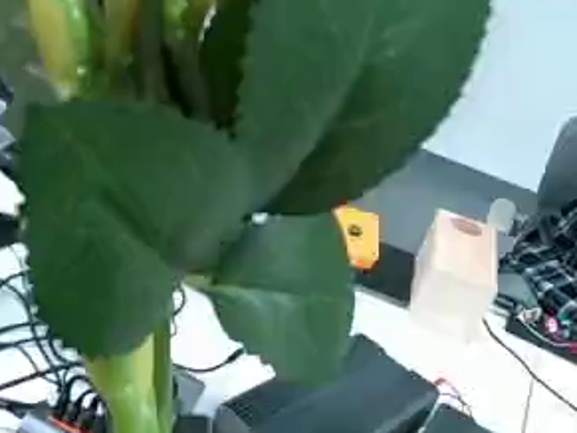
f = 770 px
Taking depth into account, pixel 250,144 and pixel 566,392 are 1.059 m apart.
For pixel 250,144 versus pixel 346,378, closer to the camera is pixel 250,144.
Of pixel 4,316 and pixel 290,292, the camera is closer to pixel 290,292.
Pixel 306,358 lies at roughly 0.118 m from the camera.
Pixel 566,392 is at a depth of 1.055 m.
Measured from the camera, pixel 157,120 is 0.084 m away.
